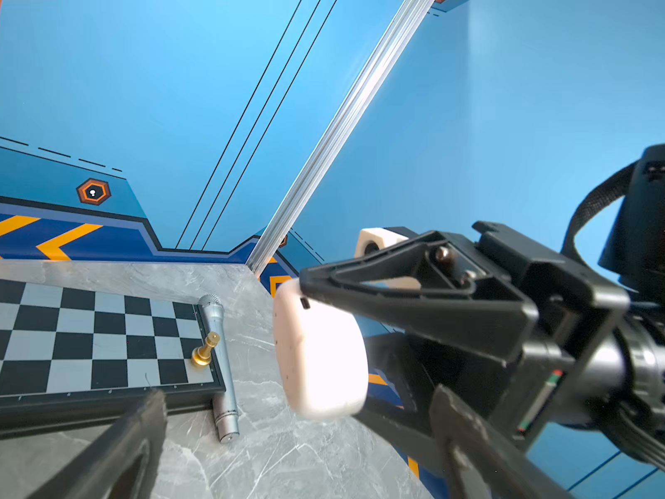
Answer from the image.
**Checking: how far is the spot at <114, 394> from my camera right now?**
Roughly 27.7 centimeters from the viewpoint.

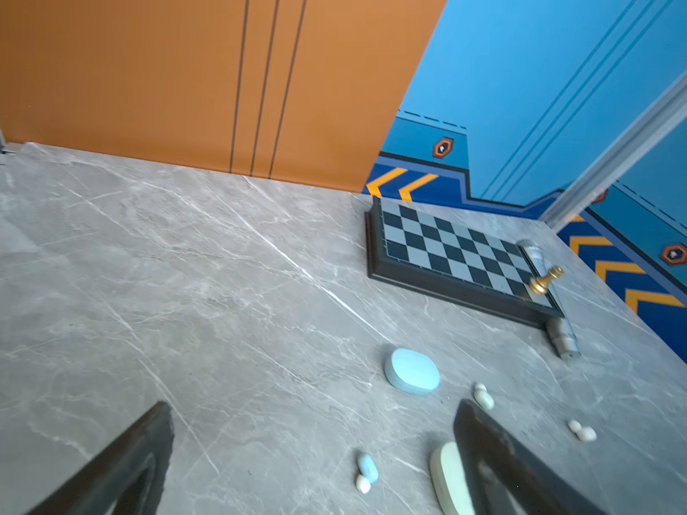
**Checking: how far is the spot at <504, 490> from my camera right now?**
Roughly 8.4 centimeters from the viewpoint.

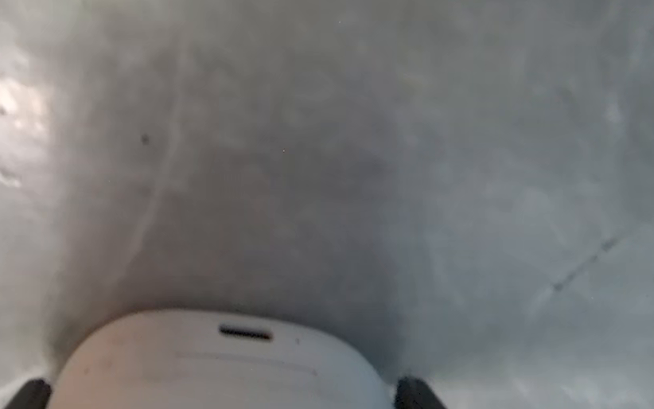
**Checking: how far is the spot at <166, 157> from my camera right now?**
Roughly 7.7 centimeters from the viewpoint.

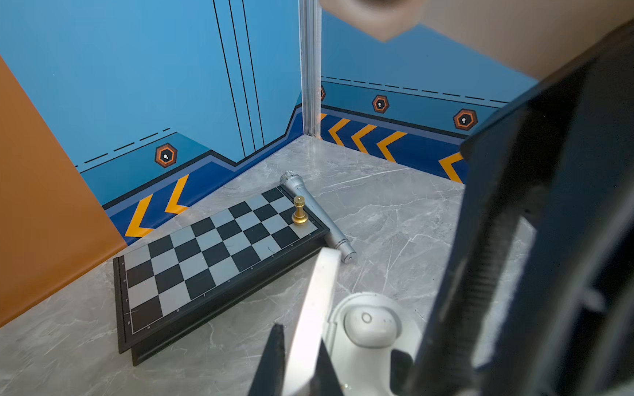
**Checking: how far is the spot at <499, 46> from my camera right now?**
Roughly 8.5 centimeters from the viewpoint.

